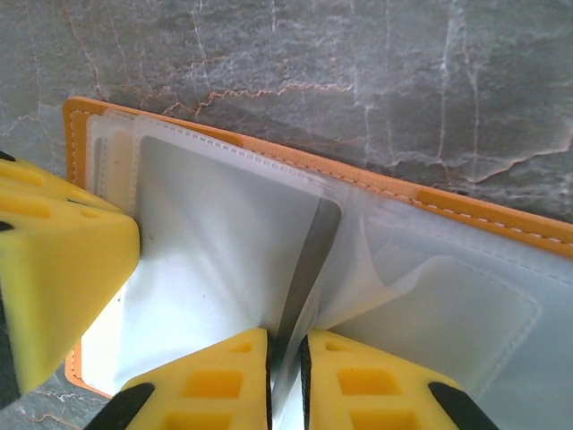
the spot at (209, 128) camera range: 8.8 cm
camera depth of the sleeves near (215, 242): 9.1 cm
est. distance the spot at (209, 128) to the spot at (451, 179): 5.8 cm
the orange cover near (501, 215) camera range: 6.7 cm
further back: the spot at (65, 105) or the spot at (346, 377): the spot at (65, 105)
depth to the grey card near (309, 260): 8.4 cm
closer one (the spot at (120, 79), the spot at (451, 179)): the spot at (451, 179)
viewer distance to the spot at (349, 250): 8.0 cm
